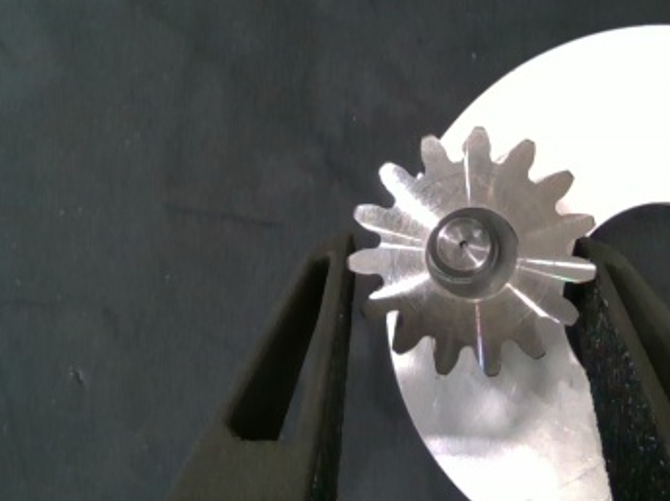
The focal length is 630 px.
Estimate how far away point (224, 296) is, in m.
0.165
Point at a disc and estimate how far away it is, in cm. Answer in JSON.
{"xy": [632, 100], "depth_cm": 15.7}
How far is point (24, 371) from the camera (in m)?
0.166
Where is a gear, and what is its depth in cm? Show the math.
Position in the image: (472, 263)
Endpoints: (471, 131), (471, 348)
Apparent size = 348 - 131 = 217 px
Physical size ≈ 3.7 cm
Depth = focal length · physical size / apparent size = 630 · 3.7 / 217 = 10.7 cm
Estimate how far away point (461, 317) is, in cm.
10.6
